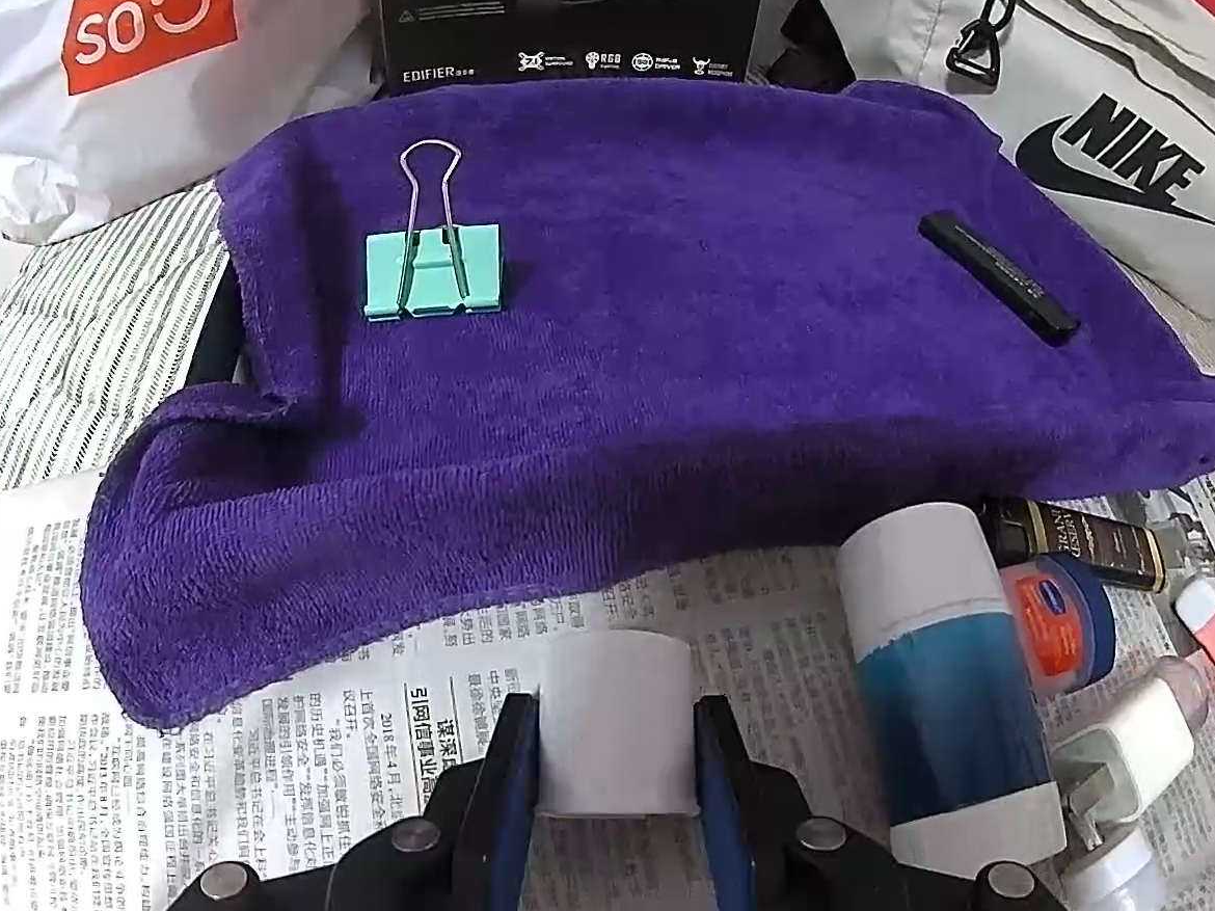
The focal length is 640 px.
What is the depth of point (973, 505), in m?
0.15
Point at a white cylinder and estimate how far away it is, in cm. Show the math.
Position in the image: (617, 725)
Endpoints: (541, 723), (693, 723)
Size in the image = 693 - 541 = 152 px
Real size: about 2.7 cm
Depth = focal length * real size / size in the image = 640 * 2.7 / 152 = 11.4 cm
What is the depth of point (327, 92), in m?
0.25
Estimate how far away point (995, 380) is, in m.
0.19
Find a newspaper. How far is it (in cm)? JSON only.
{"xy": [231, 767], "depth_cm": 11.6}
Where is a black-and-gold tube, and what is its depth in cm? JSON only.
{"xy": [1077, 543], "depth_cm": 14.8}
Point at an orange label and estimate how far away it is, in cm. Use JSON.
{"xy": [1063, 626], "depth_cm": 12.4}
